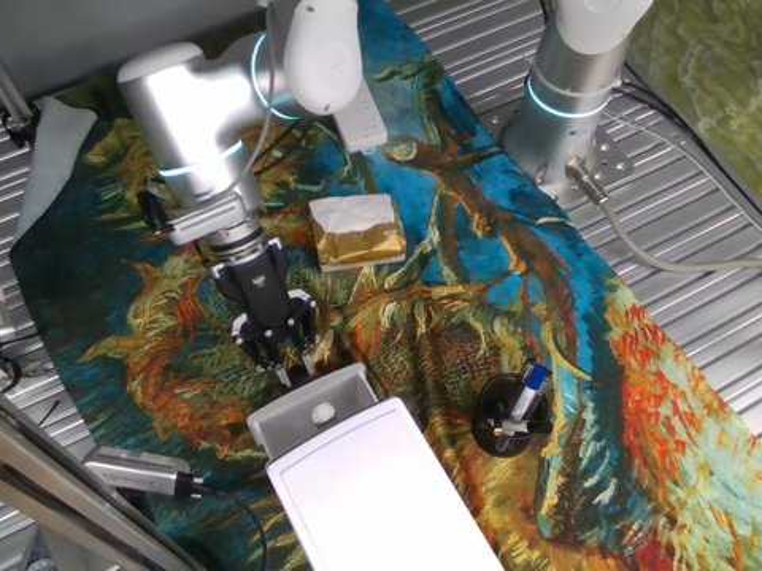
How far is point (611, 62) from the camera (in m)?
0.993
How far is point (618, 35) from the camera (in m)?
0.940
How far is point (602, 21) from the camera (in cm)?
91.9
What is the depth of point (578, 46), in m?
0.969
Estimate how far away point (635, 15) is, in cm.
90.2
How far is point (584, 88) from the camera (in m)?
1.027
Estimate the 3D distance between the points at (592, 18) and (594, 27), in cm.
1.6
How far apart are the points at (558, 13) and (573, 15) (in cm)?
2.9
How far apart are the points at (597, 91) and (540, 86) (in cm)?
8.1
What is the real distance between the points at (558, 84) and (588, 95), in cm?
4.7
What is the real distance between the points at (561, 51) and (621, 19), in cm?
9.9
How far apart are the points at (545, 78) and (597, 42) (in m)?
0.109
